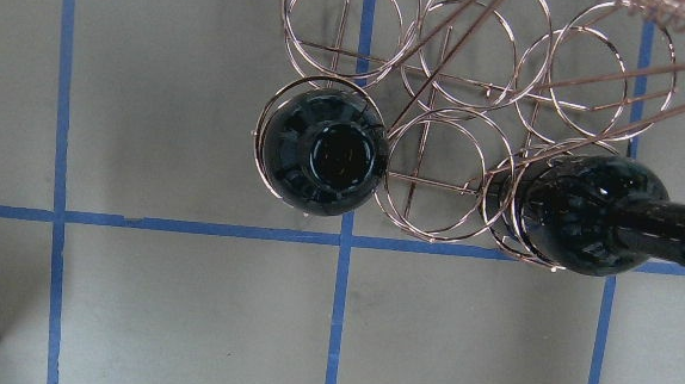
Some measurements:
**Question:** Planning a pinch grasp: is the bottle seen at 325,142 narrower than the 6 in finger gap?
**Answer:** Yes

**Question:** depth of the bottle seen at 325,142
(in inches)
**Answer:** 8.3 in

